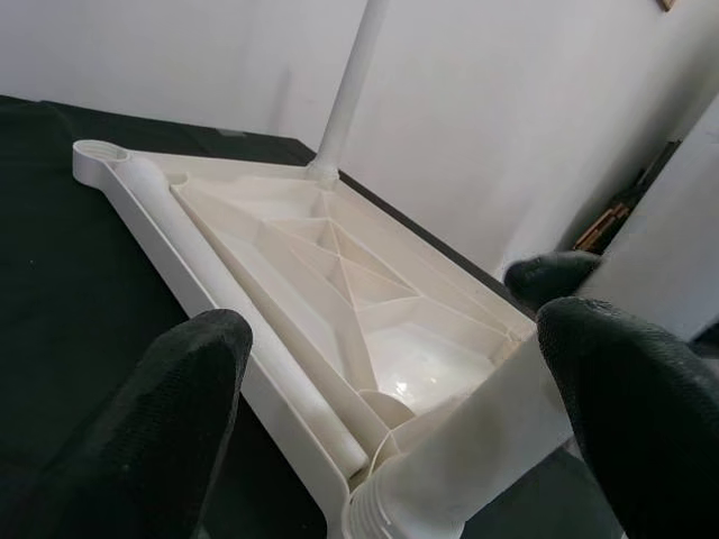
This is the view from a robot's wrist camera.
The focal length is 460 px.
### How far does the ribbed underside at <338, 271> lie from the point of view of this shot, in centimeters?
47.9 cm.

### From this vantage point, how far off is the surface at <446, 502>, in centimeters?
19.6 cm.

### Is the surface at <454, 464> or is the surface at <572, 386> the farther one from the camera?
The surface at <454, 464>.

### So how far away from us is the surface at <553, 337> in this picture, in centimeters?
9.5 cm.

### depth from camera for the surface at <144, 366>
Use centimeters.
7.3 cm.

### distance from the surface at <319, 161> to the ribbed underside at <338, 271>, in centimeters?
27.5 cm.

